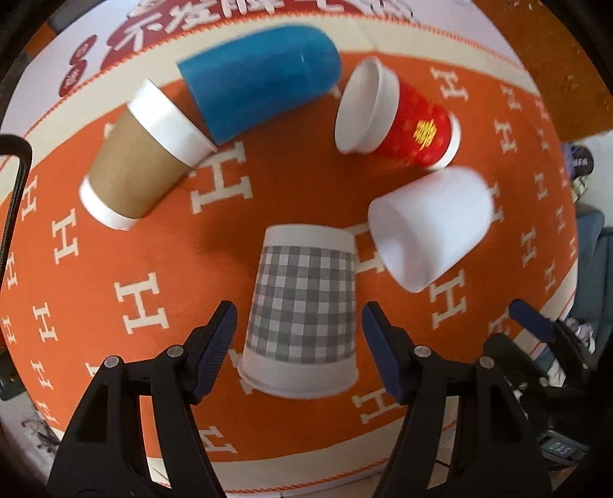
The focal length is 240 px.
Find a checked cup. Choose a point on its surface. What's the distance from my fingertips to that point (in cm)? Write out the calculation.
Where the fingertips would meet: at (300, 303), depth ≈ 13.1 cm
Checked cup: at (303, 307), depth ≈ 11.1 cm
Ahead = object depth - fingertip depth = 11.1 - 13.1 = -2.0 cm
Right of the fingertips ≈ 0.1 cm
Down from the fingertips ≈ -0.3 cm
Straight-line distance = sqrt(ahead^2 + right^2 + down^2) = sqrt((-2.0)^2 + 0.1^2 + (-0.3)^2) = 2.0 cm
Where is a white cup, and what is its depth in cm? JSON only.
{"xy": [433, 226], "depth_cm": 12.4}
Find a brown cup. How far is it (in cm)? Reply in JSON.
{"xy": [142, 153], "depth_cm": 10.6}
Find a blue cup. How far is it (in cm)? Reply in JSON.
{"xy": [261, 81], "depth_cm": 12.1}
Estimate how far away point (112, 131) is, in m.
0.100
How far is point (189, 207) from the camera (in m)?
0.164
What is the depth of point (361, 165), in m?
0.180
